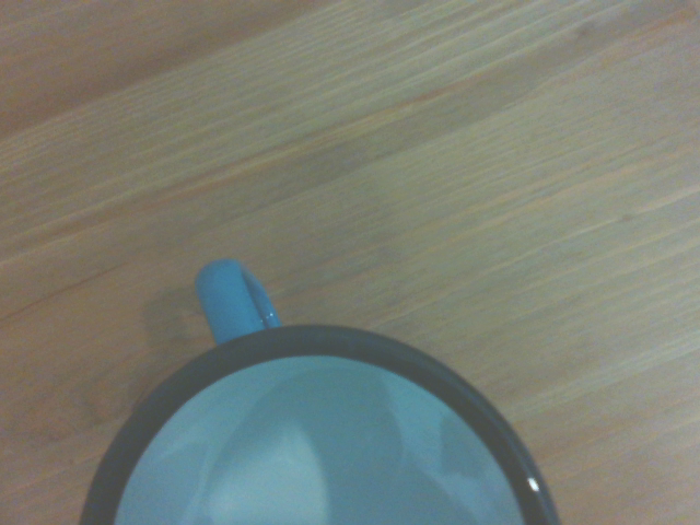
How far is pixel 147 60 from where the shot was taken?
237 mm

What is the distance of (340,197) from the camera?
0.725 ft

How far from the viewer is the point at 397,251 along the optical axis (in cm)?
21.6

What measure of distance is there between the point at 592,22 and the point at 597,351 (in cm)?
11.3

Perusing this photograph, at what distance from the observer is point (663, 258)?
210 mm

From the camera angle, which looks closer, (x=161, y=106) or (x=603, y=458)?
(x=603, y=458)

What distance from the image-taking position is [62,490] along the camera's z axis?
20.5 centimetres

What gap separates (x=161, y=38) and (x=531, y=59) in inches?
5.11

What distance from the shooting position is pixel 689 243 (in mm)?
210

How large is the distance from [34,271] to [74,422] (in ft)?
0.172

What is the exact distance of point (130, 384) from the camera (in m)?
0.212

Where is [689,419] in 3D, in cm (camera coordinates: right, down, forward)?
(10.2, 4.4, 19.8)

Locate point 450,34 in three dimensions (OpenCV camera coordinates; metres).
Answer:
(0.036, -0.082, 0.231)

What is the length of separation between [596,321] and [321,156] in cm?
10.3

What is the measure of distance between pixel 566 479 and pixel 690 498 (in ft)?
0.117

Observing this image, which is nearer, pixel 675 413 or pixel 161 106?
pixel 675 413

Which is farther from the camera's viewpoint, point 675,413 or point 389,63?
point 389,63

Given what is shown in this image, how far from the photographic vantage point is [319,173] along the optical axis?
0.733 feet

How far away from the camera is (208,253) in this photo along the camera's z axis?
21.9cm

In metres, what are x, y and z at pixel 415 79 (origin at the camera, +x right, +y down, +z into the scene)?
(0.023, -0.066, 0.229)

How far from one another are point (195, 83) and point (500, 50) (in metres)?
0.106
